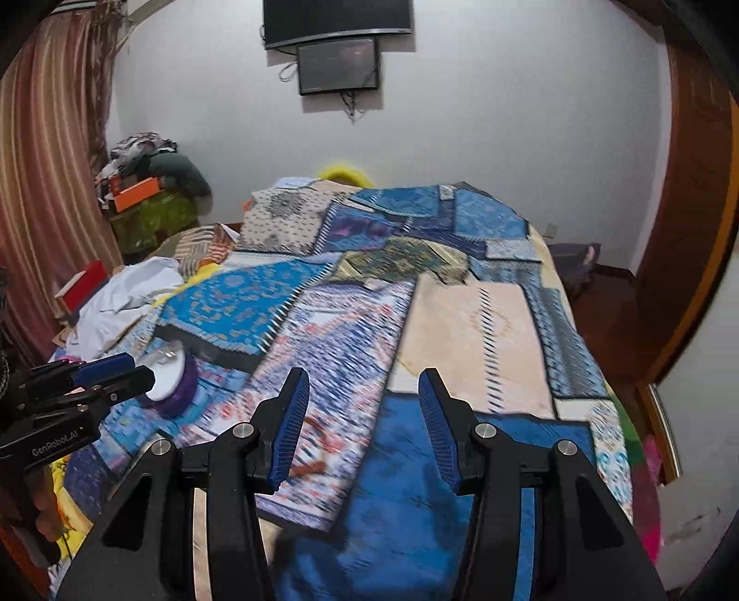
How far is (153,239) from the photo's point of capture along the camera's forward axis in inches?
50.43

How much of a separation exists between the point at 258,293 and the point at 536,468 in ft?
1.407

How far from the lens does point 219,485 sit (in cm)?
5.1

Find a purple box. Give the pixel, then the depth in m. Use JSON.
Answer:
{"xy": [172, 375], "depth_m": 0.280}

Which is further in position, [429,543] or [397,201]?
[397,201]

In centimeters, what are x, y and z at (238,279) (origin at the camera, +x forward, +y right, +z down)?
(45.1, -20.6, -4.5)

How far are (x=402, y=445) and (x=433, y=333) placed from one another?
15.0 centimetres

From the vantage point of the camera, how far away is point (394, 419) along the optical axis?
0.214 m

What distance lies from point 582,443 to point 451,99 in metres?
1.482

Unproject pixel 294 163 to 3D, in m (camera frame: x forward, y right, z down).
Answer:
(1.429, -0.367, -0.793)

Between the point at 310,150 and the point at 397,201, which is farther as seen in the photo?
the point at 310,150

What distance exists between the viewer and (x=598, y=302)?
51.40 inches

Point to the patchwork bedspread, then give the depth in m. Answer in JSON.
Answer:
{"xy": [462, 323], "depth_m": 0.335}

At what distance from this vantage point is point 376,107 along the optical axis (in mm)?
1181

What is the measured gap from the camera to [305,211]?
0.685m

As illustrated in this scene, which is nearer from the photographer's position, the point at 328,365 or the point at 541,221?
the point at 328,365

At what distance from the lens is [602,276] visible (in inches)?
58.79

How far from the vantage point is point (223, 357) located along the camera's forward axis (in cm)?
33.5

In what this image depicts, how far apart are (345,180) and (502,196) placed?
2.873ft
